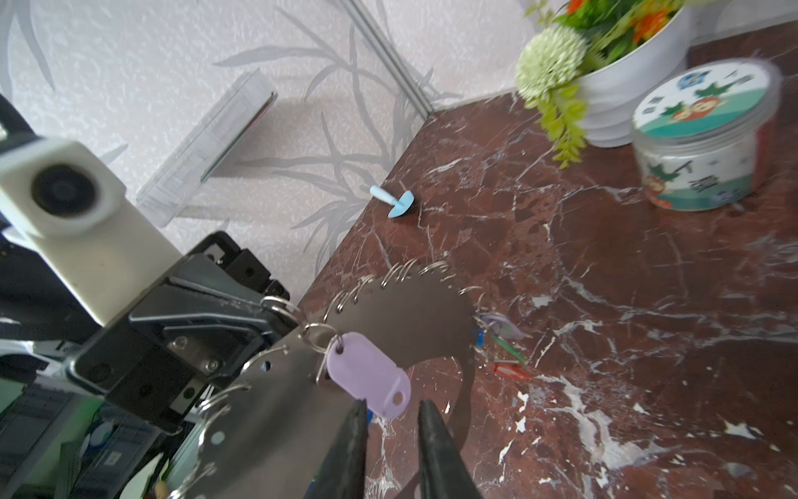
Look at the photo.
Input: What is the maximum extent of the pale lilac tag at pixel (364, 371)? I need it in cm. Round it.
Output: 4 cm
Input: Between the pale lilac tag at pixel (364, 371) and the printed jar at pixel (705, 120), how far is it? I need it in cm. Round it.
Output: 31 cm
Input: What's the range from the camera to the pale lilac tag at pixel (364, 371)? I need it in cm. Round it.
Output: 12 cm
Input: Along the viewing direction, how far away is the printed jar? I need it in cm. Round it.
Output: 22 cm
